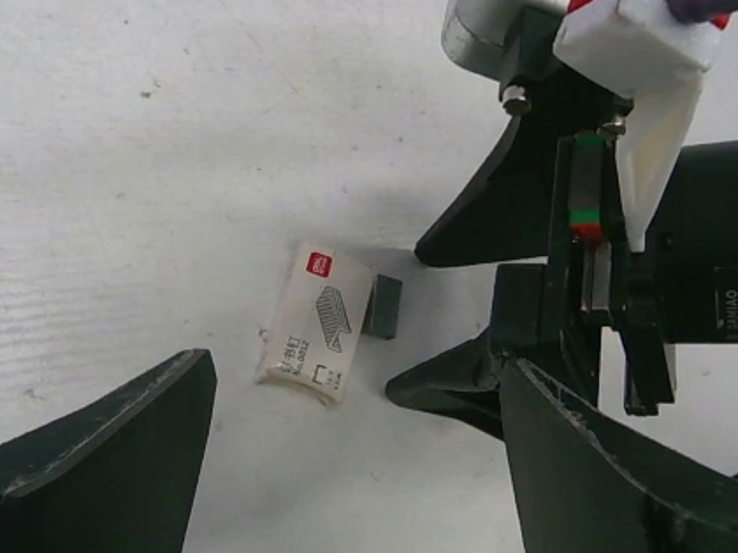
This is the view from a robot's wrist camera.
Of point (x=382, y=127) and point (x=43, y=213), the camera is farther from point (x=382, y=127).
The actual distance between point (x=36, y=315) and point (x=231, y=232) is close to 7.2 cm.
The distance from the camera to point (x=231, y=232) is 25.6 cm.
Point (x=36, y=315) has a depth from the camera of 21.7 cm.
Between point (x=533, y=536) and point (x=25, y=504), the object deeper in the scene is point (x=533, y=536).
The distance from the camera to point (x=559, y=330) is 15.0 cm.
